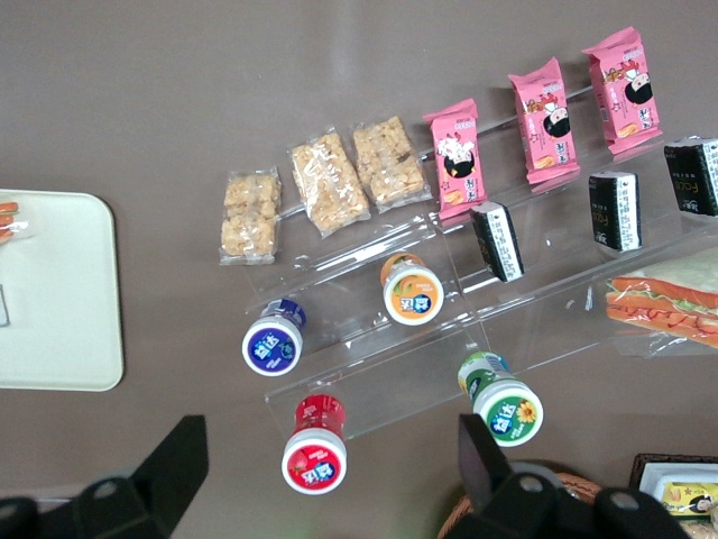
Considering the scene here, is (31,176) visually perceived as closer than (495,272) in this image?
No

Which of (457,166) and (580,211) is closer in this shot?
(457,166)

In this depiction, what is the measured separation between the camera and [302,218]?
0.550 m

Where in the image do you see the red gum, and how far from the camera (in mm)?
(316, 444), 360 mm

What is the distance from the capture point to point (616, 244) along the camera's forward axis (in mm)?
423

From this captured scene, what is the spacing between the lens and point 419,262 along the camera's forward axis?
0.445 metres

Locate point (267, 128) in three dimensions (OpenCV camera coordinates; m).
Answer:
(-0.118, -0.173, 0.527)

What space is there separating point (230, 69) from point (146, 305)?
12.62 inches

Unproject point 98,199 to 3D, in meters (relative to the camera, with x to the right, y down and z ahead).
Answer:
(-0.333, -0.089, 0.538)

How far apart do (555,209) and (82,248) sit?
24.05 inches

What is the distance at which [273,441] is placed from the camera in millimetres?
616

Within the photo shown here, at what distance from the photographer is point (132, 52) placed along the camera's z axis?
50.6 centimetres

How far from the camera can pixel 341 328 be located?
1.909 ft

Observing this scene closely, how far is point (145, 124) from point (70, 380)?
14.23 inches

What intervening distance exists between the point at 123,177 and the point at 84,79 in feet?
0.396

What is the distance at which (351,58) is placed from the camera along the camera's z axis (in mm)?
512

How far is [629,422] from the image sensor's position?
62.2 cm

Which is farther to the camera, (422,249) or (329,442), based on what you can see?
(422,249)
